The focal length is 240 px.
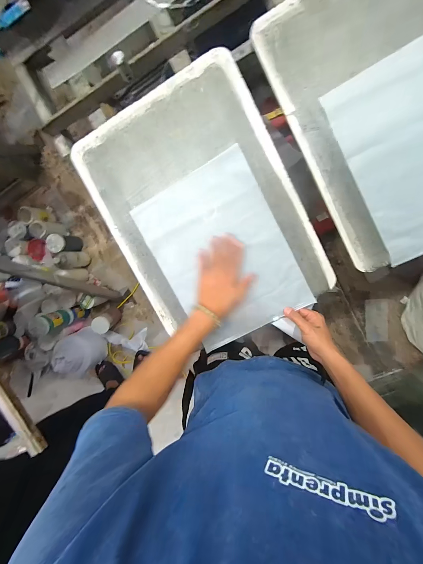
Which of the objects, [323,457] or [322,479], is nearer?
[322,479]

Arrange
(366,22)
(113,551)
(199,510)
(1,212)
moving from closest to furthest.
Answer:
(113,551) → (199,510) → (366,22) → (1,212)

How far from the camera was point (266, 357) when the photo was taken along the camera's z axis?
62.2 cm

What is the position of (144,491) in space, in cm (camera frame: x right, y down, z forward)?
(-6.0, 18.7, 21.1)

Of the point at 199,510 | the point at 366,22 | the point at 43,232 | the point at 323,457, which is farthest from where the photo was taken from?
the point at 43,232

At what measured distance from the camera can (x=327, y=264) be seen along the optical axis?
511 mm

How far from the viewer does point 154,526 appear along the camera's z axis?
0.611 ft

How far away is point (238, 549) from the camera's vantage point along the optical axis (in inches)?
6.62

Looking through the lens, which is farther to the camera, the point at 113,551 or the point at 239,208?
the point at 239,208

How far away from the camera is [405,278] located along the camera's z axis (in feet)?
3.875

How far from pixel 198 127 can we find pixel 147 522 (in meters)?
0.607

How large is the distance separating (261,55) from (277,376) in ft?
2.069

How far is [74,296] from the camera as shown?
4.283ft

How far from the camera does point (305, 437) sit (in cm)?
28.7

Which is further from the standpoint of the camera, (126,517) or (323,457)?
(323,457)

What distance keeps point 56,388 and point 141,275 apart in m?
1.430

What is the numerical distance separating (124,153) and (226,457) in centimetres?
58.5

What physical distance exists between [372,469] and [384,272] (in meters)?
1.206

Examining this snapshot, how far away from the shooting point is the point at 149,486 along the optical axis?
216mm

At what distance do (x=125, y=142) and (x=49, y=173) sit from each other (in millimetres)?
1085

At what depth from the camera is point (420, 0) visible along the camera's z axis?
1.381 ft

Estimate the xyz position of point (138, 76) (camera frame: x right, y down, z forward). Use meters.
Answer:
(-0.156, -0.440, 0.504)

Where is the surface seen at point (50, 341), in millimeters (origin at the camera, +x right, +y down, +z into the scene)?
(-842, 313, 1231)
